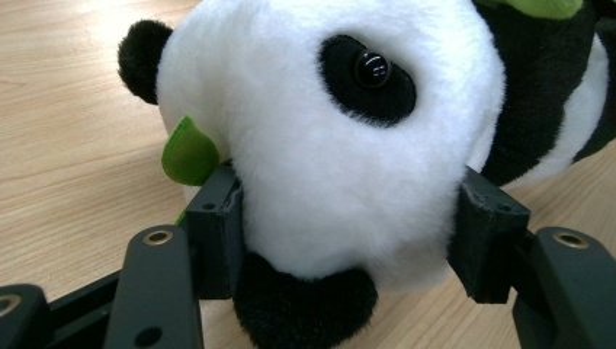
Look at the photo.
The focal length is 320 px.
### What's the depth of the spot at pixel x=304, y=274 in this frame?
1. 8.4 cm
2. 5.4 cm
1

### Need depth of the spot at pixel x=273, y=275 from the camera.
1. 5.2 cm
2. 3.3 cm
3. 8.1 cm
3

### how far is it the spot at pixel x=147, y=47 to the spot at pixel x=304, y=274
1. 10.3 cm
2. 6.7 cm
1

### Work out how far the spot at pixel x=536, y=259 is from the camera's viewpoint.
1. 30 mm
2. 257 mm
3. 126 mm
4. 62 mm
4

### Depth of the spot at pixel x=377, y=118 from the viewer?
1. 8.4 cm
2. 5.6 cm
1

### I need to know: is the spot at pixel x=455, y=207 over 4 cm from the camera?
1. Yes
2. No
1

